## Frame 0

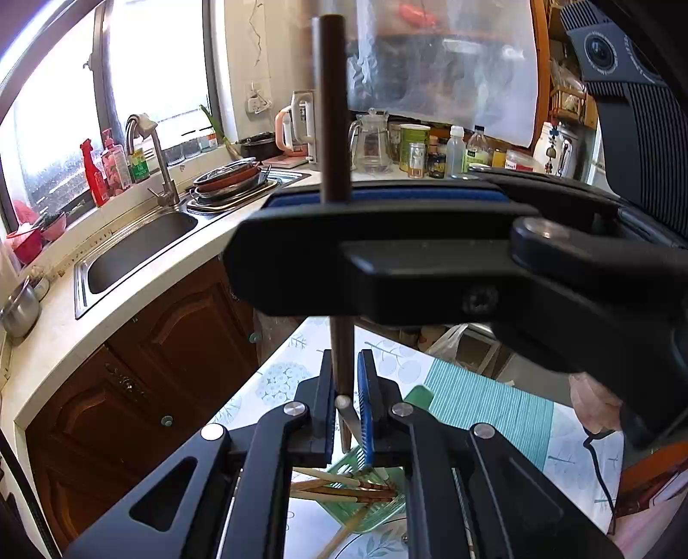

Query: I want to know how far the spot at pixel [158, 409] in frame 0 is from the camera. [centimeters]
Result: 52.6 centimetres.
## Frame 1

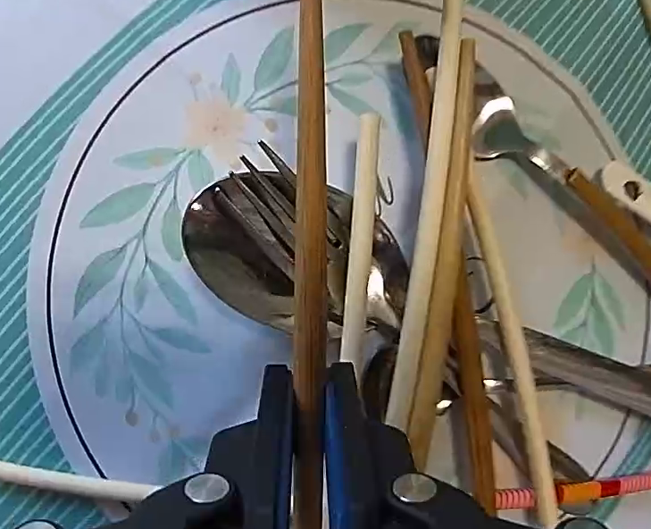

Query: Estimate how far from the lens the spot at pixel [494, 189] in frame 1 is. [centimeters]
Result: 16.5 centimetres.
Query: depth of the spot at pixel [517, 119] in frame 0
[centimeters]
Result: 50.2 centimetres.
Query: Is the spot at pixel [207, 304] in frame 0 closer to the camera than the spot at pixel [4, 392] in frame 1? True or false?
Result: False.
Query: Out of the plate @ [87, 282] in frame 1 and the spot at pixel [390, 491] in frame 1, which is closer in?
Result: The spot at pixel [390, 491] in frame 1.
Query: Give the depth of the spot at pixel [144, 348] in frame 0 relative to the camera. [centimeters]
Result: 47.0 centimetres.
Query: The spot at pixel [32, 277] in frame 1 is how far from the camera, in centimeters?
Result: 14.6 centimetres.
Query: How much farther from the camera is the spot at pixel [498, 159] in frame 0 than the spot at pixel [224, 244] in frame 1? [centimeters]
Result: 47.5 centimetres.
